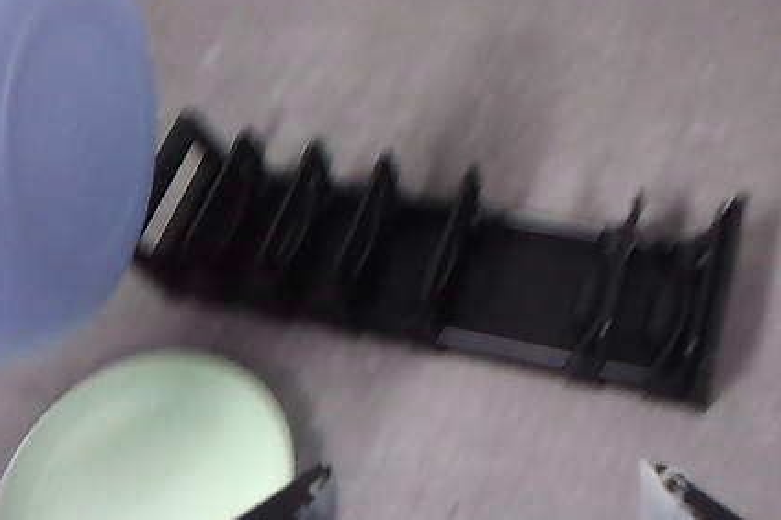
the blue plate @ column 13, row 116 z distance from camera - 0.332 meters
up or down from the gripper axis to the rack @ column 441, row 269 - Down
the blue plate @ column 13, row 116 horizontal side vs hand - Left
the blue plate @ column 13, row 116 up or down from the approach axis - Up
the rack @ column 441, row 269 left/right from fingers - 0.041 meters to the left
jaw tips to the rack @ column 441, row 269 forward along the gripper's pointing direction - 0.429 meters
